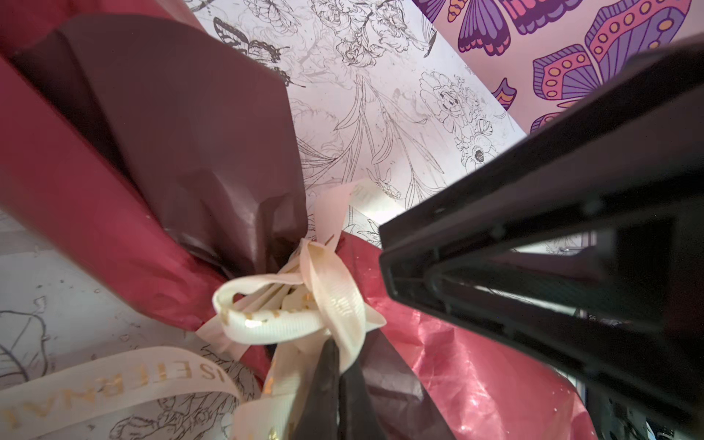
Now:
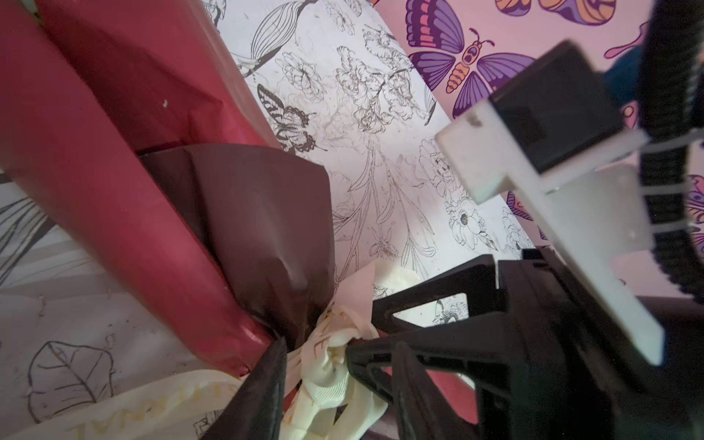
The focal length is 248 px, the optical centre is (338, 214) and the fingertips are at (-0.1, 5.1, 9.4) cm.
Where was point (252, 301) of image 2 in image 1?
[187, 233]
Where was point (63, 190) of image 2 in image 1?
out of view
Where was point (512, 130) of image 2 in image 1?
out of view
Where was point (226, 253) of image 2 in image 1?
[137, 169]
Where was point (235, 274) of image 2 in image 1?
[155, 196]
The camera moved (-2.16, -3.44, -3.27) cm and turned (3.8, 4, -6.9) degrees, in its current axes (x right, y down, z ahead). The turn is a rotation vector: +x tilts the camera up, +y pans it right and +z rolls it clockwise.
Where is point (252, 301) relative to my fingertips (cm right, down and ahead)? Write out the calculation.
Match in image 1: (187, 233)
Lens distortion: small
With the camera's turn undone = (187, 233) rotated by (-3.8, -4, 6.9) degrees = (159, 231)
Shift in x = 159 - 252 = -93 px
Pixels from centre = 159 - 338 = -179 px
Depth = (focal length × move right - pixels from centre × move ahead) / shift = (248 × (-2.16) - (-179) × (-3.27)) / (-93) = (-535.68 - 585.33) / (-93) = -1121.01 / (-93) = 12.1 cm
Right of the camera ≈ -4.2 cm
Down from the camera ≈ 3.9 cm
From the fingertips = (right, down, depth) - fingertips = (-4.2, 3.9, 12.1) - (-0.1, 5.1, 9.4) = (-4.1, -1.2, 2.7) cm
Between the fingers? no
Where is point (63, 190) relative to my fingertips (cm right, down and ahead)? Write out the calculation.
Match in image 1: out of view, so can't triangulate
Depth by eye ≈ 10.2 cm
Right of the camera = (x - centre x) × depth / focal length = (63 - 338) × 10.2 / 248 = -11.3 cm
Down from the camera = (y - centre y) × depth / focal length = (190 - 214) × 10.2 / 248 = -1.0 cm
From the fingertips = (right, down, depth) - fingertips = (-11.3, -1.0, 10.2) - (-0.1, 5.1, 9.4) = (-11.2, -6.1, 0.8) cm
Between the fingers? no
